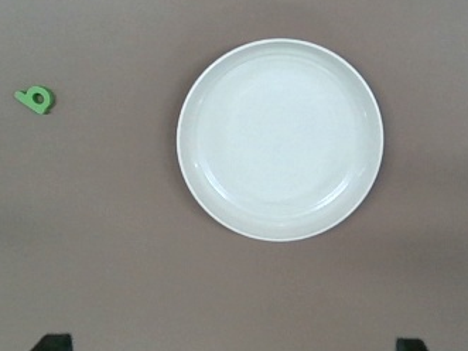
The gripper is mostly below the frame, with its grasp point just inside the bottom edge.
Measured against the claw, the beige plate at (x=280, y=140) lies right.
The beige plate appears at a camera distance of 0.544 meters.
